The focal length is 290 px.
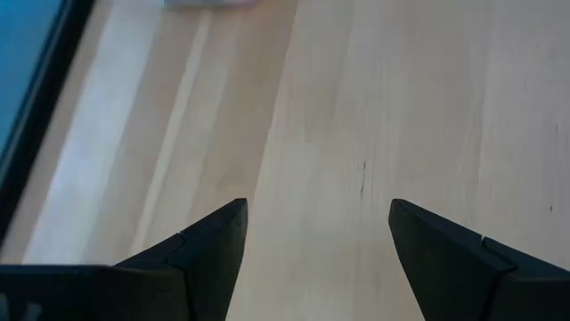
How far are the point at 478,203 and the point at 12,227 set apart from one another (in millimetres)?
381

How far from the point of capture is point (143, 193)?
237 mm

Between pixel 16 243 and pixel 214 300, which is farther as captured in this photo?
pixel 16 243

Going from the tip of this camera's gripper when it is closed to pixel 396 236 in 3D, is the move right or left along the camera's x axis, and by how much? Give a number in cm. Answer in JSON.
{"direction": "right", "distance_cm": 2.5}

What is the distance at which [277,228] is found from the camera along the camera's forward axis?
0.201m

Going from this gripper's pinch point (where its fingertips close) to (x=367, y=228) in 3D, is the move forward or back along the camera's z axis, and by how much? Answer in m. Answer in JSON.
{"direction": "forward", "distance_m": 0.076}

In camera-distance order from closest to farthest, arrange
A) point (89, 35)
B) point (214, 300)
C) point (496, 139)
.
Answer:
1. point (214, 300)
2. point (496, 139)
3. point (89, 35)

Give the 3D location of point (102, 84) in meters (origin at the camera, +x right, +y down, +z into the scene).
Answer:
(-0.182, -0.078, 0.282)

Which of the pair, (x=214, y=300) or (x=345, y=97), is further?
(x=345, y=97)

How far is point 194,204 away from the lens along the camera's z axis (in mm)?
222

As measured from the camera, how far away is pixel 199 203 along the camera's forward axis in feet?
0.726

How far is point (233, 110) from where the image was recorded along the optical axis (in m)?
0.235

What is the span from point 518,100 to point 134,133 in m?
0.294

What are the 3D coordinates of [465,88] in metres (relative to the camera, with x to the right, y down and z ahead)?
(0.120, -0.050, 0.193)

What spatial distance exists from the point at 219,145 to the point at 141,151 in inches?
2.96

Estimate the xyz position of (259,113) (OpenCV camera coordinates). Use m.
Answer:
(-0.022, -0.039, 0.228)

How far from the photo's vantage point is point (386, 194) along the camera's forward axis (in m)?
0.189

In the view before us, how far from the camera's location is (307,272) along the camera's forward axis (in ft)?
0.618

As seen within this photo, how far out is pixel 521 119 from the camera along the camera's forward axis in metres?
0.179

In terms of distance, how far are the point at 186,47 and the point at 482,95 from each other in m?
0.243

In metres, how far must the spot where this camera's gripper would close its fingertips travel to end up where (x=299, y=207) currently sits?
0.092

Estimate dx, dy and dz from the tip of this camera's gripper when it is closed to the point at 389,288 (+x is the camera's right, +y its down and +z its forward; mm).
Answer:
(52, 57, 64)

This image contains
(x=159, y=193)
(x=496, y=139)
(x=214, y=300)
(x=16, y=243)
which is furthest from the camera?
(x=16, y=243)

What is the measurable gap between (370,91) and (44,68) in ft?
1.045

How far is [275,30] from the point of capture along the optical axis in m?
0.245

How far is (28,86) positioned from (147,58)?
0.128m

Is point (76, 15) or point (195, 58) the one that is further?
point (76, 15)
